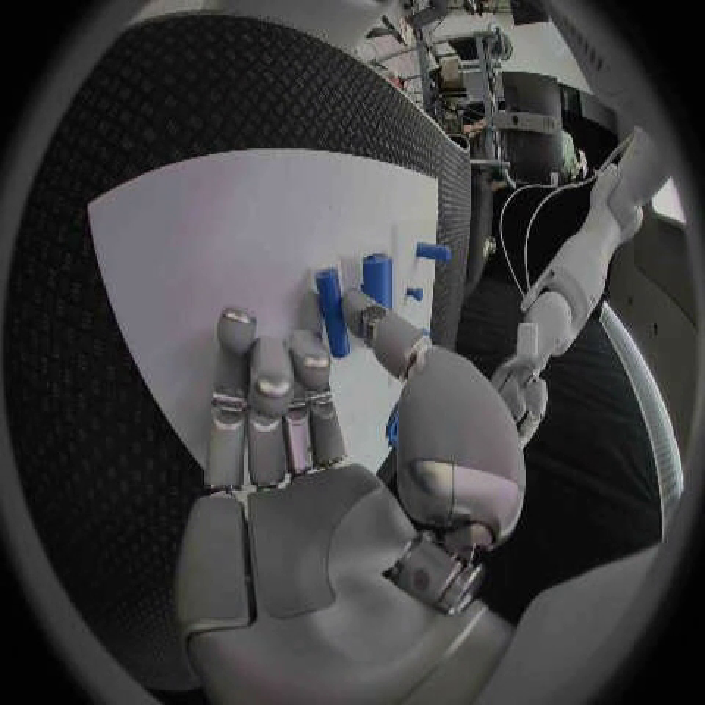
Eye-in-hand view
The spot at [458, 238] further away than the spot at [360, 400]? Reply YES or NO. YES
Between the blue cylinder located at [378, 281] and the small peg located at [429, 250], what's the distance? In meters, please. 0.125
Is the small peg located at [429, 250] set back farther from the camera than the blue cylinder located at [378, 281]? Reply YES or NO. YES
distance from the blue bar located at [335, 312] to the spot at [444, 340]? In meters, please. 0.466
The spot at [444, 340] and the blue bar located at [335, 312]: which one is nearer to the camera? blue bar located at [335, 312]
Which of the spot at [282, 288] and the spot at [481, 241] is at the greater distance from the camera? spot at [481, 241]
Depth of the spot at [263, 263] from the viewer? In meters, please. 0.108
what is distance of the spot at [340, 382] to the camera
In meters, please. 0.192
